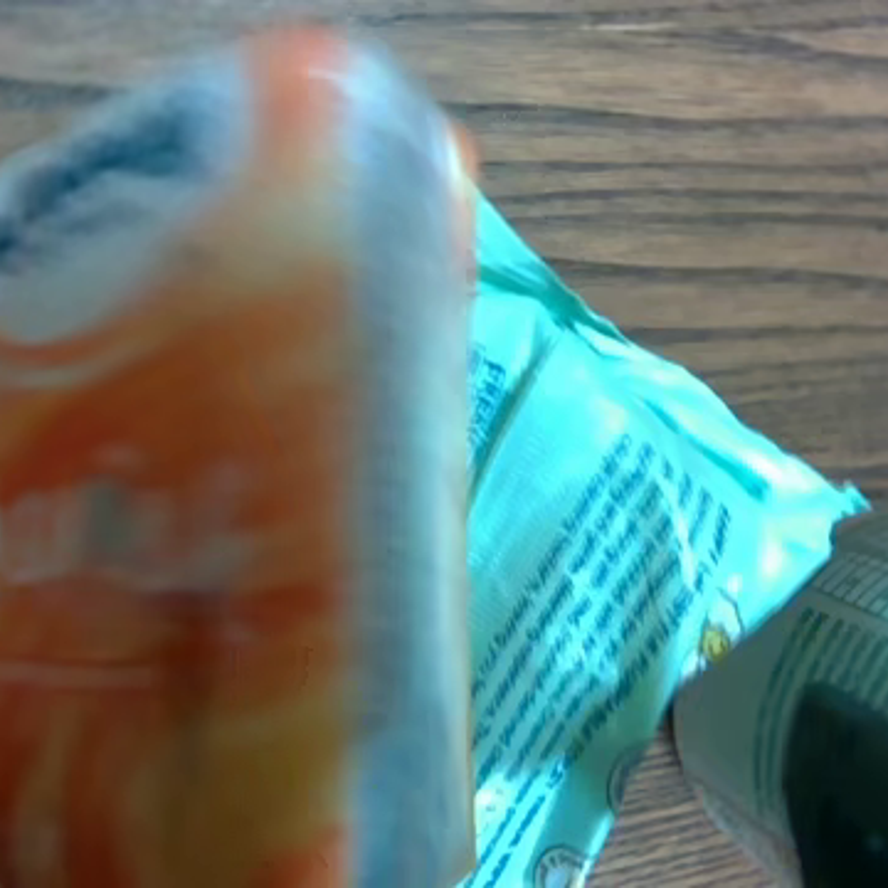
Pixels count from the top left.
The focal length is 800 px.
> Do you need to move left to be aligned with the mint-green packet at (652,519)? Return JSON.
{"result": false}
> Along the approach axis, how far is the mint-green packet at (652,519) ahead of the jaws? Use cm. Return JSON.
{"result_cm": 0.6}
